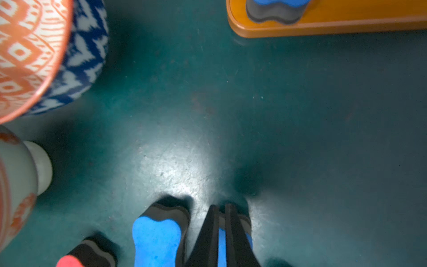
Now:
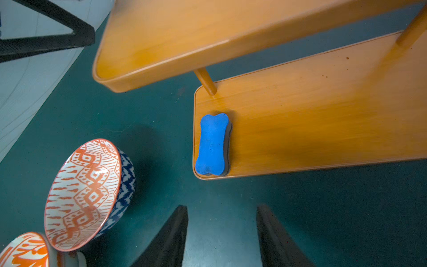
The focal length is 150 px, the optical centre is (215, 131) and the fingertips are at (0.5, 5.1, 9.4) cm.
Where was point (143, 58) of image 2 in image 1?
out of view
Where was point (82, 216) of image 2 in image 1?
[6, 82]
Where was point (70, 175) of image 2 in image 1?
out of view
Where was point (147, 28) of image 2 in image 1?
out of view
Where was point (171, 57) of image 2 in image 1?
out of view
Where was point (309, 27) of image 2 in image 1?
out of view
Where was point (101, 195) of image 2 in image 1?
[38, 52]
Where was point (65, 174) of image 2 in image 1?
out of view
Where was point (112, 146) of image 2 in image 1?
out of view
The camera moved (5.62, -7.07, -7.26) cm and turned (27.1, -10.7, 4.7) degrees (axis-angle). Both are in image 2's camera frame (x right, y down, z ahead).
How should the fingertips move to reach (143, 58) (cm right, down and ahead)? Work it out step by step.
Match in image 1: out of view, so can't triangulate
Depth by eye ≈ 11.3 cm
Right of the camera ≈ -5.5 cm
Down from the camera ≈ -5.1 cm
From the fingertips = (right, down, depth) − fingertips = (-5.5, -5.1, 11.3) − (0.5, 5.1, 9.4) = (-6.0, -10.2, 1.9) cm
Would the fingertips close on that exact spot? no
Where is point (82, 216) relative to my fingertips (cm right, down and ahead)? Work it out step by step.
Match in image 1: (6, 82)
Lens distortion: small, but non-square pixels can throw off triangulation
Depth by eye ≈ 20.0 cm
Right of the camera ≈ -17.8 cm
Down from the camera ≈ 10.7 cm
From the fingertips = (right, down, depth) − fingertips = (-17.8, 10.7, 20.0) − (0.5, 5.1, 9.4) = (-18.3, 5.6, 10.6) cm
Would the fingertips close on that exact spot? no
